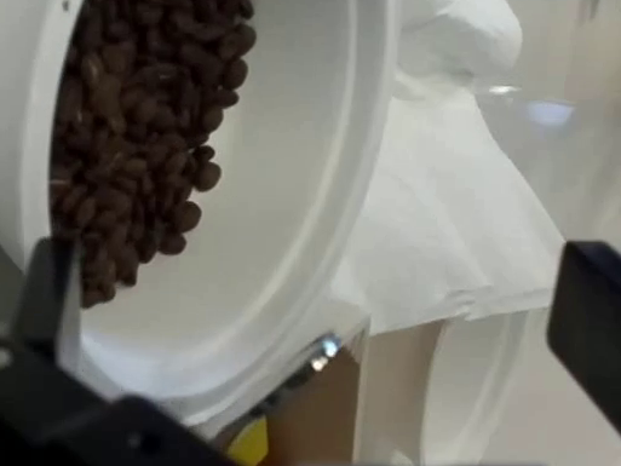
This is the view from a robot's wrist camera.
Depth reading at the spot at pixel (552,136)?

26.9 inches

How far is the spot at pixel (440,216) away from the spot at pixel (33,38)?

9.2 inches

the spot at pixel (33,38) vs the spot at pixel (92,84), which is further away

the spot at pixel (92,84)

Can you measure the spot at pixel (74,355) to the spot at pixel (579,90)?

25.0 inches

